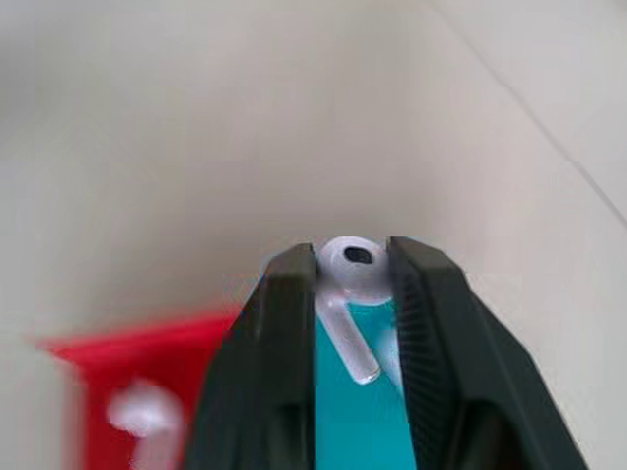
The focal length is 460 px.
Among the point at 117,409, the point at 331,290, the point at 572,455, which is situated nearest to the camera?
the point at 572,455

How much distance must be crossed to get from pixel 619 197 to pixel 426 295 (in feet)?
0.685

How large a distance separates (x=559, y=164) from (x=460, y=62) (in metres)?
0.079

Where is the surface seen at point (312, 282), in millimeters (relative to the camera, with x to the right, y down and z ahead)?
(0, 8, 74)

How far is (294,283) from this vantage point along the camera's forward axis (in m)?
0.073

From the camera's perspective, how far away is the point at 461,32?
0.868ft

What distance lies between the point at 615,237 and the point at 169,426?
0.703ft

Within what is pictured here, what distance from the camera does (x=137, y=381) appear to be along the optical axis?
0.179 meters

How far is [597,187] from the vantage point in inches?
8.91

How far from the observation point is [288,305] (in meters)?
0.069

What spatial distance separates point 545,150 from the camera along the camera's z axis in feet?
0.768

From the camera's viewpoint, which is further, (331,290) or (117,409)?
(117,409)

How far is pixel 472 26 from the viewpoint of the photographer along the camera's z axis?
26.6 centimetres

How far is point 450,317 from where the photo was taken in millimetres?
65

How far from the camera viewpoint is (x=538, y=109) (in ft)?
0.800

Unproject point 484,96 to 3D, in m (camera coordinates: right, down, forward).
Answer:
(0.094, -0.076, 0.247)

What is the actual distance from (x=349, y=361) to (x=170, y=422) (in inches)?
3.87

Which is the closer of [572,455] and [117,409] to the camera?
[572,455]

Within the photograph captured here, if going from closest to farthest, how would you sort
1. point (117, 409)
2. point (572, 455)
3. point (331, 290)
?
point (572, 455), point (331, 290), point (117, 409)

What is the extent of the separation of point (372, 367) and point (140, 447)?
112 millimetres

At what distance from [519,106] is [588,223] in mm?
73

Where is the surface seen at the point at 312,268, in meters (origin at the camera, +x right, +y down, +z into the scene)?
(0.000, 0.006, 0.079)

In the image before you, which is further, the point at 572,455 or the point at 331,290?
the point at 331,290
